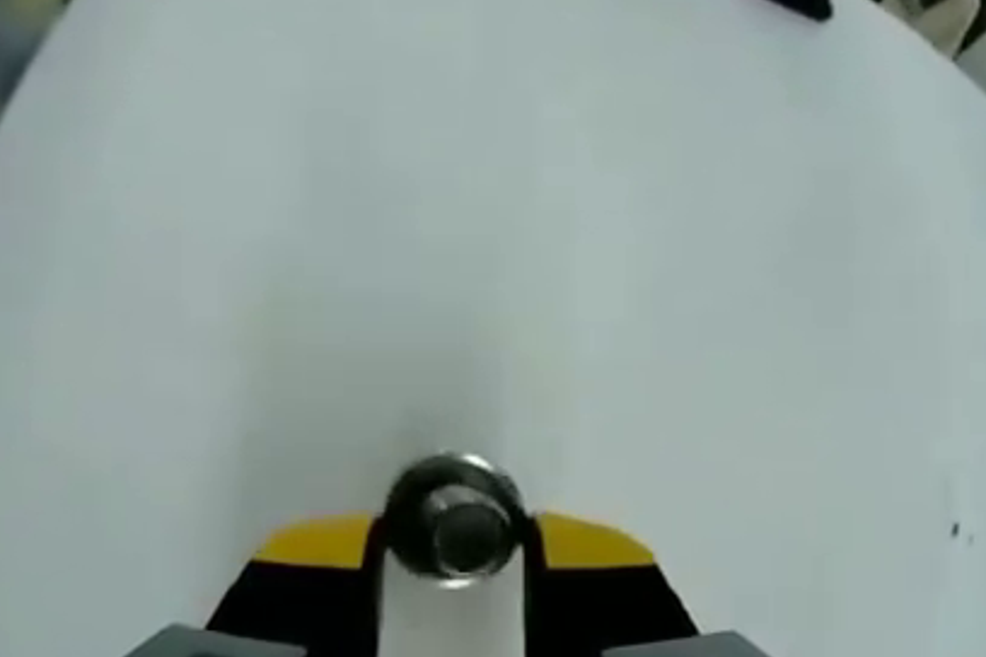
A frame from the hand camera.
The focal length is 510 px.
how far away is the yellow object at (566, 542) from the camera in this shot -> Approx. 8.7cm
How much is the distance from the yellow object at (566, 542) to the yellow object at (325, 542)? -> Approx. 4.5cm
